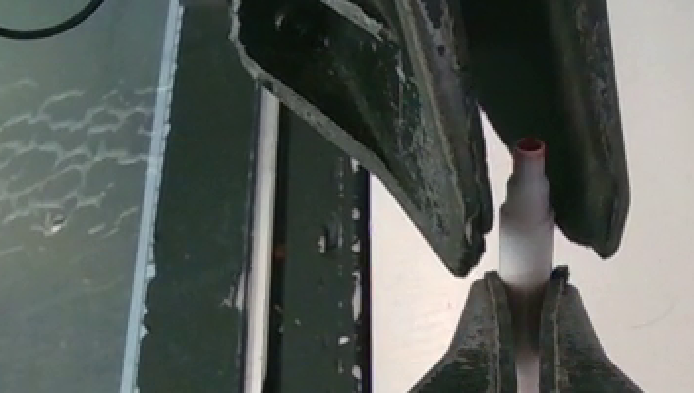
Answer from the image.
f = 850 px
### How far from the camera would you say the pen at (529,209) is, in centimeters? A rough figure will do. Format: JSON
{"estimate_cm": 12}

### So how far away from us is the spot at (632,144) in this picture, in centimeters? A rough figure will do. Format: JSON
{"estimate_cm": 37}

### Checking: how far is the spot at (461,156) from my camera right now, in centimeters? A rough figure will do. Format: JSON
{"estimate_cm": 12}

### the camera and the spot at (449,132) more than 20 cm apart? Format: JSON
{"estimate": false}

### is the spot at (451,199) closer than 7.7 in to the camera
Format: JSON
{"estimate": true}

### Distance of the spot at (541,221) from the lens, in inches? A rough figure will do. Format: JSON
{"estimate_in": 5}

